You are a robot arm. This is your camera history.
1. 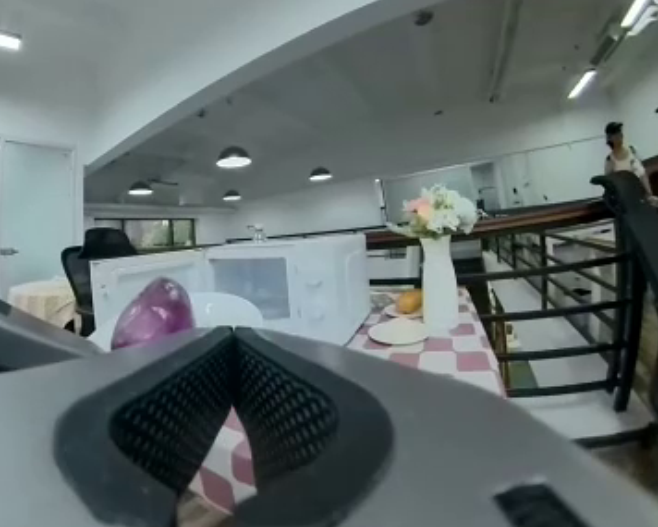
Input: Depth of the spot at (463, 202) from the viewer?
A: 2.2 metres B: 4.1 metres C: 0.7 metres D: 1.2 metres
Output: C: 0.7 metres
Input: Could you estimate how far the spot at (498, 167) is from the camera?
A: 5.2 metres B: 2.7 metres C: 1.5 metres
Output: A: 5.2 metres
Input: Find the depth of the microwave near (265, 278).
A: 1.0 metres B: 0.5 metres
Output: A: 1.0 metres
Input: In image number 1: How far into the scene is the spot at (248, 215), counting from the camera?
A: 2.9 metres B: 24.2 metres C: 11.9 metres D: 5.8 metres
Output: D: 5.8 metres
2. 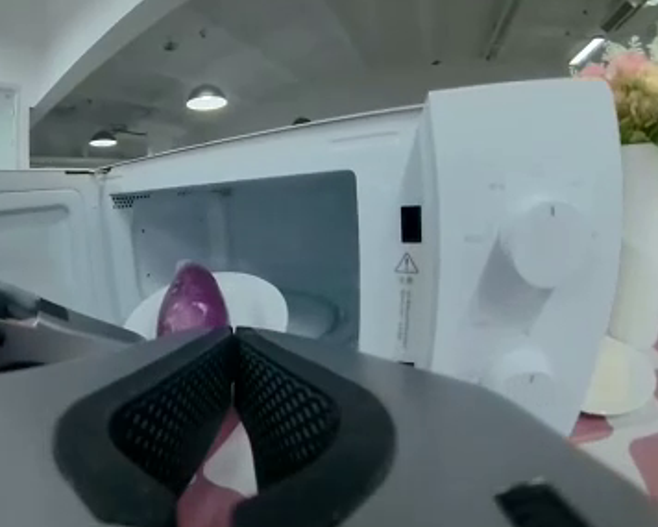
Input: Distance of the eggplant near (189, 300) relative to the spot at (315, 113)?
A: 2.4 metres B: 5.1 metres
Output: B: 5.1 metres
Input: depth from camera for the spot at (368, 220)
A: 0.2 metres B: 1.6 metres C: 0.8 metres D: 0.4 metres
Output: A: 0.2 metres
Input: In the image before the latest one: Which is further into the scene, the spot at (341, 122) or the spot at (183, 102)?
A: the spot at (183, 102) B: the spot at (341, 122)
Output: B: the spot at (341, 122)
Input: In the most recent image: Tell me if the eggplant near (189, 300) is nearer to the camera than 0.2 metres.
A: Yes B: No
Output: A: Yes
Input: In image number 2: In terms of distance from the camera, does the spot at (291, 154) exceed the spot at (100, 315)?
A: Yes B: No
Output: B: No
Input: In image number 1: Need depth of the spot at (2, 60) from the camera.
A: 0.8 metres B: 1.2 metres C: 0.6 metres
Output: B: 1.2 metres
